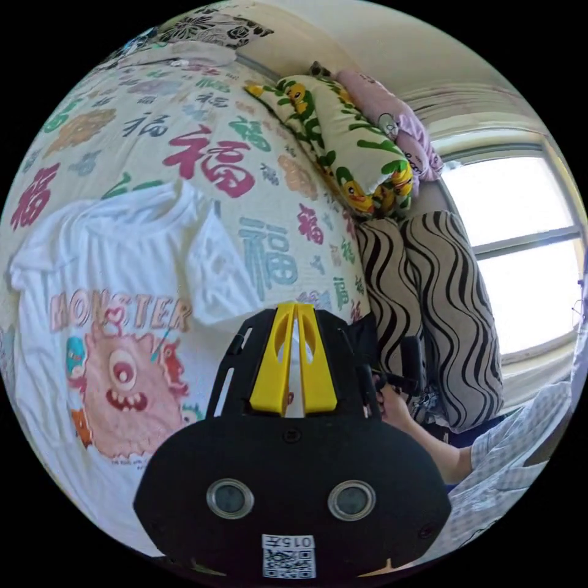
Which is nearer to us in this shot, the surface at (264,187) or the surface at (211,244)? the surface at (211,244)
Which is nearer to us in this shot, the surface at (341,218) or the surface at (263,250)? the surface at (263,250)
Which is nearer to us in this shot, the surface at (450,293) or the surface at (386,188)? the surface at (450,293)
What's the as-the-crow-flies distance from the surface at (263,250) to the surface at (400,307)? 566 millimeters
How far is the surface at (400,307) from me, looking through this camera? 598 millimeters
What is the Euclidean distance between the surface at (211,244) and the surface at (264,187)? 206 millimeters
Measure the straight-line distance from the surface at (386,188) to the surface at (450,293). 492 millimeters
